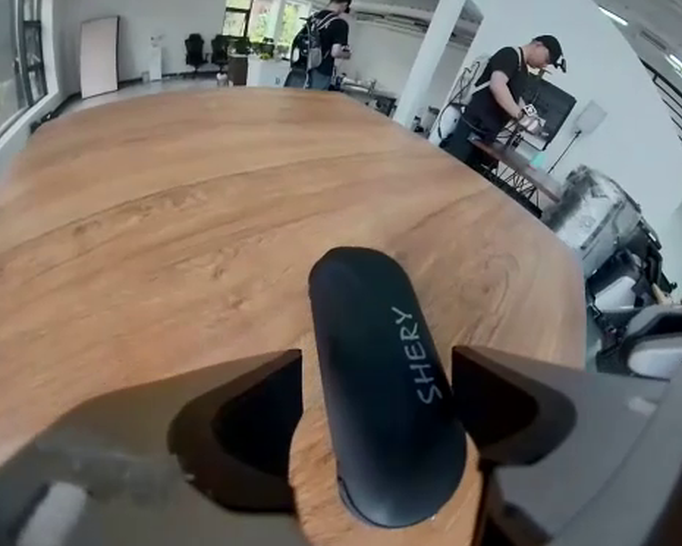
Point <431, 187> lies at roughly 0.34m from the camera.
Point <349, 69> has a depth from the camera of 3.31m.
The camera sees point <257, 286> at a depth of 0.17m.
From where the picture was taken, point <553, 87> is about 1.31m away.
